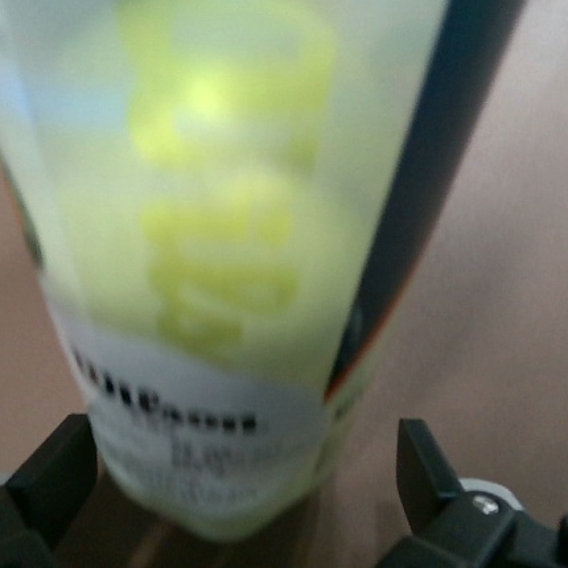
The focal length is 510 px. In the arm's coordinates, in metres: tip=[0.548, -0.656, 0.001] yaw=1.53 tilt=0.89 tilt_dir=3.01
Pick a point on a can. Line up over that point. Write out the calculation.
Can: at (238, 435)
Going straight down, the gripper lands at: (247, 458)
Offset right in the picture ≈ -0.004 m
Offset up in the picture ≈ -0.027 m, after correcting for the viewing angle (in raw pixels, the point is above the landing spot)
Picture right, in the arm's axes = (cos(yaw), sin(yaw)) = (cos(1.53), sin(1.53)) = (0.041, 0.999)
Picture up, in the arm's axes = (-sin(yaw), cos(yaw)) = (-0.999, 0.041)
Move = offset right * picture right + offset up * picture up = -0.004 * (0.041, 0.999) + (-0.027) * (-0.999, 0.041) = (0.027, -0.005) m
Goal = tip + move = (0.548, -0.656) + (0.027, -0.005) = (0.575, -0.661) m
Length of the move = sqrt(0.027^2 + (-0.005)^2) = 0.027 m
Already lined up (within 0.02 m)? 0.027 >= 0.02, so no
